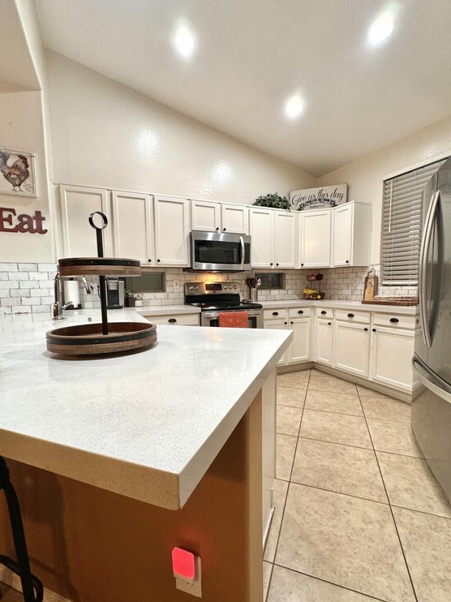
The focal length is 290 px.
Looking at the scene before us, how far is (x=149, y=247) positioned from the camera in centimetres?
331

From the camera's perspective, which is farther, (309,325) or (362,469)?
(309,325)

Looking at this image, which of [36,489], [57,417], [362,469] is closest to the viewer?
[57,417]

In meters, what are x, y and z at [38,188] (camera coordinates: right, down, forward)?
(-1.62, -0.96, 2.58)

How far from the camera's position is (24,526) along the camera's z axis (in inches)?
42.3

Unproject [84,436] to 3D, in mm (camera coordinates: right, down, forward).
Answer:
(-196, 189, 400)

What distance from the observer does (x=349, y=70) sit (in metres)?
2.59

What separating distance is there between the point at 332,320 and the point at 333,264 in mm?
850

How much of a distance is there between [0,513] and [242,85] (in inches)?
144

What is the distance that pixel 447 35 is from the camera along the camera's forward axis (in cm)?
219

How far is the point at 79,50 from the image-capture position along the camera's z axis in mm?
2989

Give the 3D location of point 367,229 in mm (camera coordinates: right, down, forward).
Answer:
(1857, -924, 3913)

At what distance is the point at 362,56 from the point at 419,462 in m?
3.05

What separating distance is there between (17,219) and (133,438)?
2845 mm

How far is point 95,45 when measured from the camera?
2867 mm

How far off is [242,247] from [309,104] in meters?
1.61

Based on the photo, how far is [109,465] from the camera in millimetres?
350

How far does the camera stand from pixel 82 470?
0.37 metres

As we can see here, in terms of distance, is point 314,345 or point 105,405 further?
point 314,345

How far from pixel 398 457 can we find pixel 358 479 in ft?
1.44

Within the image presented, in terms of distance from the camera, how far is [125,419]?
17.8 inches

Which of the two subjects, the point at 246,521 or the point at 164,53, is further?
the point at 164,53

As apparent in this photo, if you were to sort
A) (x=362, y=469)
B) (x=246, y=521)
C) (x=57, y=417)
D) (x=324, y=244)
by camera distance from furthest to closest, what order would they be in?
1. (x=324, y=244)
2. (x=362, y=469)
3. (x=246, y=521)
4. (x=57, y=417)
